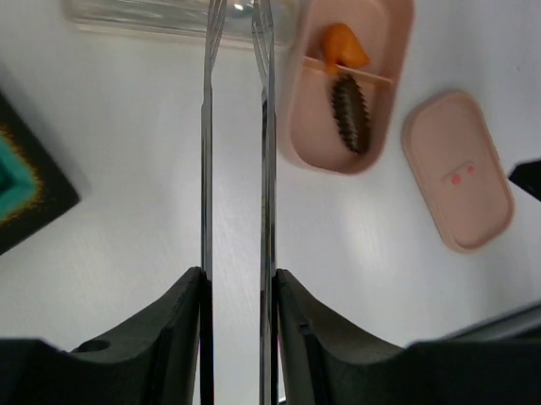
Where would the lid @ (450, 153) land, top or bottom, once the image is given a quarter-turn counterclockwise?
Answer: top
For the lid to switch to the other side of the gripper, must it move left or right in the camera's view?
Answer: left
